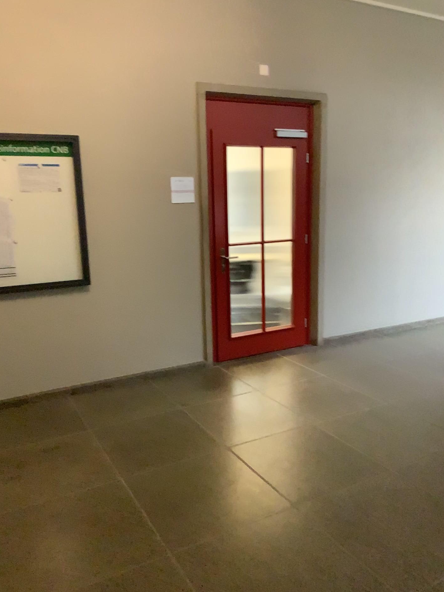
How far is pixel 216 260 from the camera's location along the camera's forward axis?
4.48 m

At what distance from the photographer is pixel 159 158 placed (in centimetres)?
409

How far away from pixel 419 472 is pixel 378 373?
63.1 inches

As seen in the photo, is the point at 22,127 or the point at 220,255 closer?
the point at 22,127

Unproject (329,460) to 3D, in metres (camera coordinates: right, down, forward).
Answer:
(0.62, 0.96, 2.92)

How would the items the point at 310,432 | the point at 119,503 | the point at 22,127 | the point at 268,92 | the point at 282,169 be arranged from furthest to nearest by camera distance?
the point at 282,169 > the point at 268,92 > the point at 22,127 > the point at 310,432 > the point at 119,503

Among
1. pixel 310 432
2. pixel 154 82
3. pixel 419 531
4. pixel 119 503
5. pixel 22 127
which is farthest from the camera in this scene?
pixel 154 82

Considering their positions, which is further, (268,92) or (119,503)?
(268,92)

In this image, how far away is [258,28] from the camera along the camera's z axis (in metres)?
4.35

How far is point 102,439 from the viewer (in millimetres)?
3225

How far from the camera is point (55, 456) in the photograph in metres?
3.02

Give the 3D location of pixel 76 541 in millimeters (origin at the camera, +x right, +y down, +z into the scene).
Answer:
(-659, 1111, 2281)

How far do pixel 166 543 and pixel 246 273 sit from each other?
2.88 metres

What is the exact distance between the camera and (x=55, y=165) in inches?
146

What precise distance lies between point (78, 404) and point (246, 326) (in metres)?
1.82

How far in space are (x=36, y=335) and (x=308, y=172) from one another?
292 centimetres

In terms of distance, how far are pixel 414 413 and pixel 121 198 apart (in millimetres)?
2727

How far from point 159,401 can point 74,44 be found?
8.92 feet

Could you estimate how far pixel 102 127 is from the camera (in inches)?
151

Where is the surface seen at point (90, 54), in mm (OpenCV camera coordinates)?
(-978, -1801, 3700)

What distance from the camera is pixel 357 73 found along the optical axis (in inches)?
191

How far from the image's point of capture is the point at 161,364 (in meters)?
4.39
